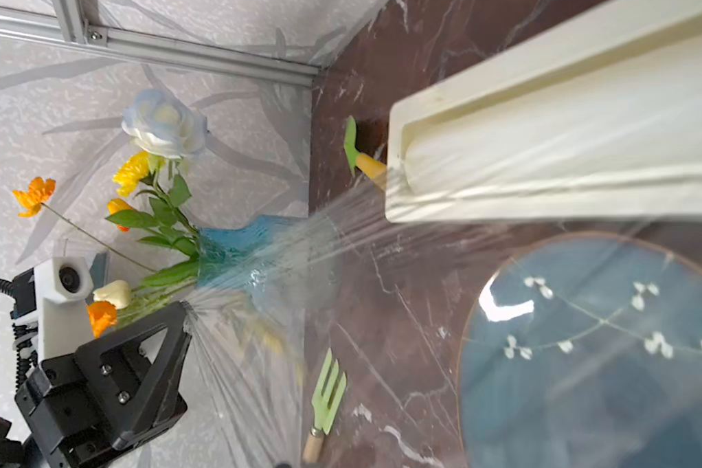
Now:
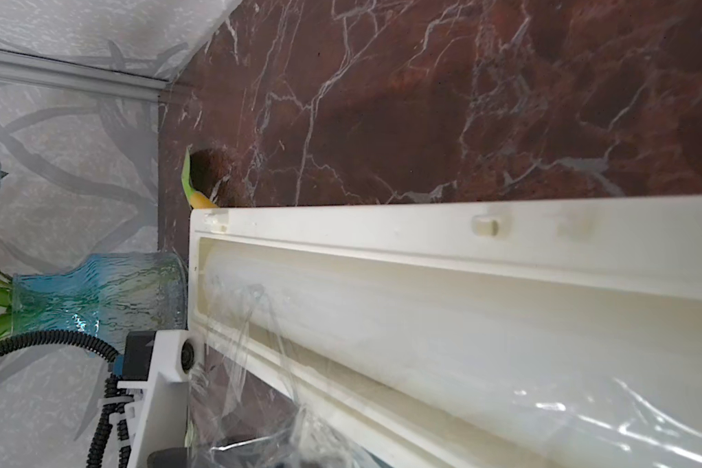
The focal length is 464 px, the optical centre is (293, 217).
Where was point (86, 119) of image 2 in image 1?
[250, 103]
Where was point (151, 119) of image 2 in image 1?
[303, 102]
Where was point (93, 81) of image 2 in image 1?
[256, 68]
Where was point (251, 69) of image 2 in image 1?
[424, 34]
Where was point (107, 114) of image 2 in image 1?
[267, 98]
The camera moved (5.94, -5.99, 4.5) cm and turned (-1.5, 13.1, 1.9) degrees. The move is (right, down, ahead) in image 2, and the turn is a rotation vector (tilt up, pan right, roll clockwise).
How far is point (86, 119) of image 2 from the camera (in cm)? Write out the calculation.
Same point in image 1: (250, 103)
Lens distortion: small, but non-square pixels can throw off triangulation
Depth ≈ 73.0 cm
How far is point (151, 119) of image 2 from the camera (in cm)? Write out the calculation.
Same point in image 1: (303, 102)
Lens distortion: small, but non-square pixels can throw off triangulation
Depth ≈ 77.9 cm
